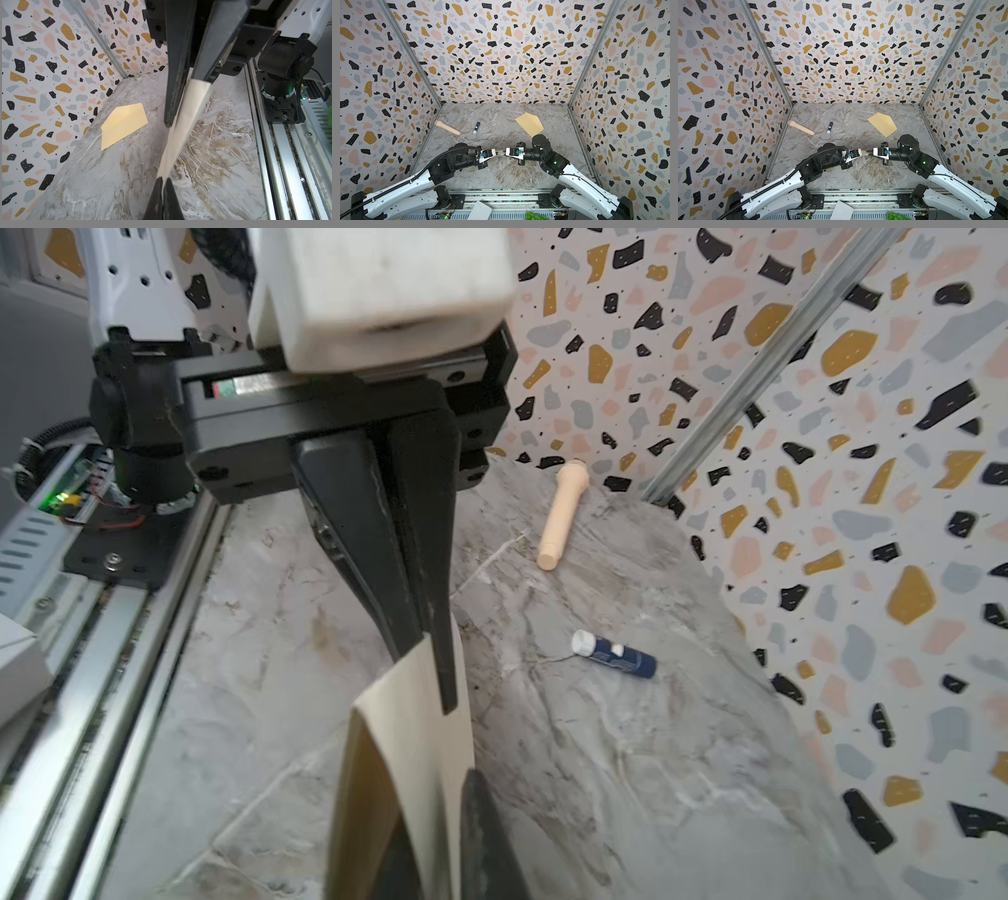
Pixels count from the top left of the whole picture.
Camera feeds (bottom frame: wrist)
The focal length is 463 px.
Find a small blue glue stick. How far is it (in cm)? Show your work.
Position in the image: (612, 655)
Edge pixels: (572, 639), (656, 670)
Apparent size = sqrt((656 - 572)^2 + (670 - 639)^2) = 90 px
True size: about 10.3 cm
Depth = focal length * true size / apparent size = 463 * 10.3 / 90 = 53.0 cm
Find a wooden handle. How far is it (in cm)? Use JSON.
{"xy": [559, 513], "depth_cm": 64.2}
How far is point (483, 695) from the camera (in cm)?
43.4
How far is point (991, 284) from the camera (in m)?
0.521
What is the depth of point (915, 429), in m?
0.560
